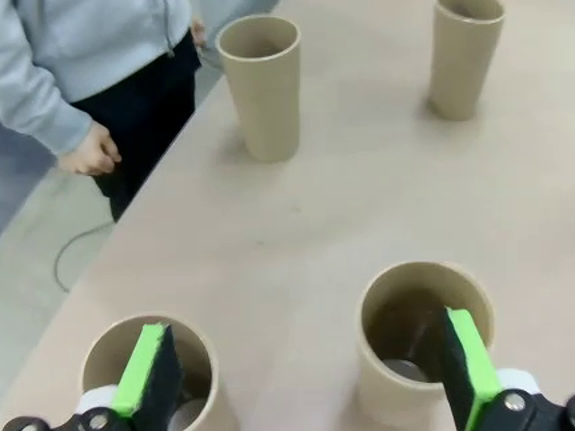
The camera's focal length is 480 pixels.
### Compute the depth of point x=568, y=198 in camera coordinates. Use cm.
Roughly 52.2 centimeters.

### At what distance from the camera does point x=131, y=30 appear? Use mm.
648 millimeters or so.

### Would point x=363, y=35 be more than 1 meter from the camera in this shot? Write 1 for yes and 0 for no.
0

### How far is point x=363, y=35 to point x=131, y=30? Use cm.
Looks like 36.5 centimeters.

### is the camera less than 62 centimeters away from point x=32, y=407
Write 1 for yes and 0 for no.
1

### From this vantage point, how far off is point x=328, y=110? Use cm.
63.6 centimeters or so.

